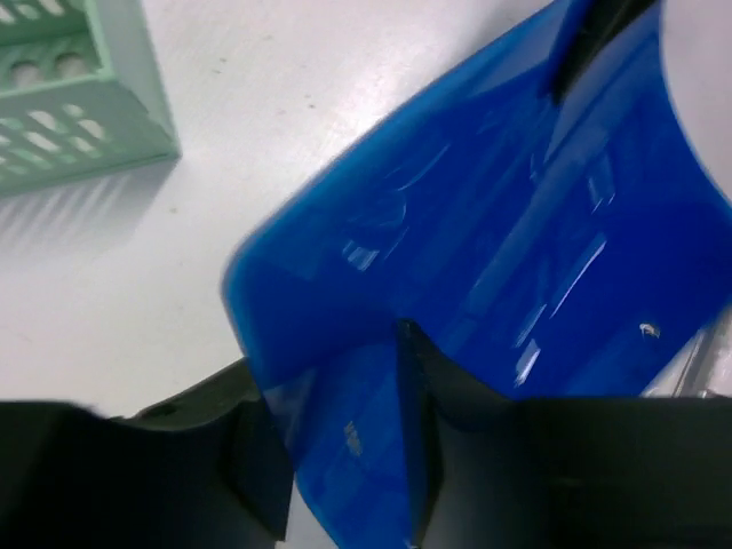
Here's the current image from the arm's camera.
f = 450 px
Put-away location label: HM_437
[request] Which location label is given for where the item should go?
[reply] HM_437
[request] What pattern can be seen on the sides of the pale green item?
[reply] Its sides have rows of small slotted holes.
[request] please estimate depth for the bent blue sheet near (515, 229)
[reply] 261 millimetres
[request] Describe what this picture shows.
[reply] A close-up from a gripper's camera shows a shiny, curved blue plastic-looking object over a white surface, with part of a pale green holed basket in the top left corner.
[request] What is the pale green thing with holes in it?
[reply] It looks like a plastic basket.
